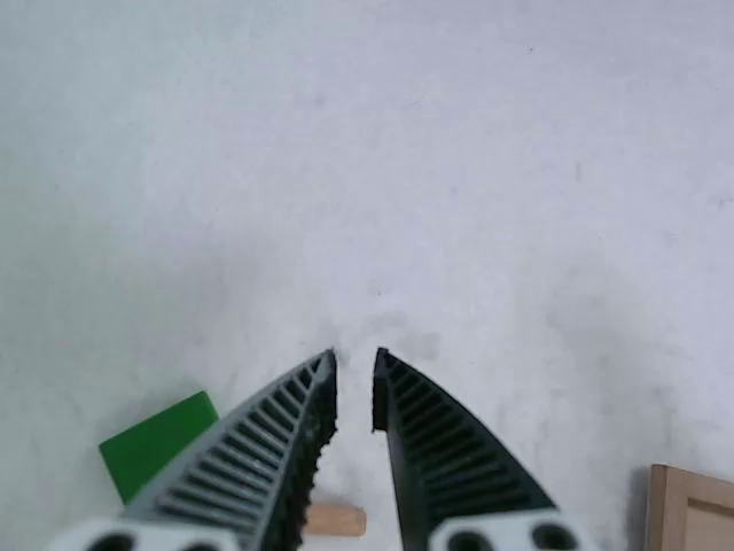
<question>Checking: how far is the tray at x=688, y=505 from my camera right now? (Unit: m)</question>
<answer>0.199 meters.</answer>
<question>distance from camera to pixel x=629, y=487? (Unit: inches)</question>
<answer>I'd estimate 7.7 inches.</answer>
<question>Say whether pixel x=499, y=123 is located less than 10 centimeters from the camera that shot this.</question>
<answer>No</answer>
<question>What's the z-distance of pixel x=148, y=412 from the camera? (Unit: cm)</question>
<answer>17.3 centimeters.</answer>
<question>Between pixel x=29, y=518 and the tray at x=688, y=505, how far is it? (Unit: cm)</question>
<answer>About 23.2 centimeters.</answer>
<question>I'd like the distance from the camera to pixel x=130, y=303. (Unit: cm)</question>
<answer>That's 18.1 centimeters.</answer>
